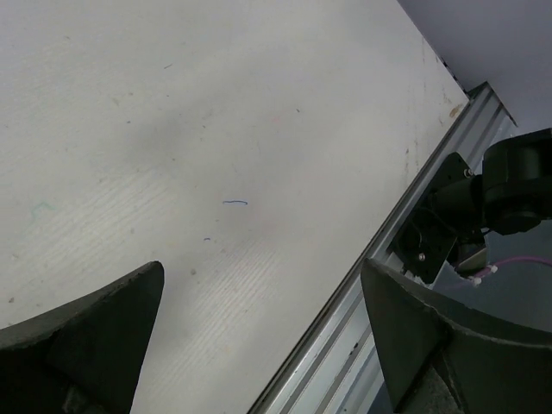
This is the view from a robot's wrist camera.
the spot at pixel 518,51 or the spot at pixel 465,184 nearer camera: spot at pixel 465,184
the spot at pixel 472,211 z-depth (inches): 14.5
the spot at pixel 261,250 z-depth (inches): 12.4
the spot at pixel 9,117 z-depth (inches): 9.7
straight-line distance the spot at pixel 518,51 to the spot at pixel 465,184 (inches): 12.2
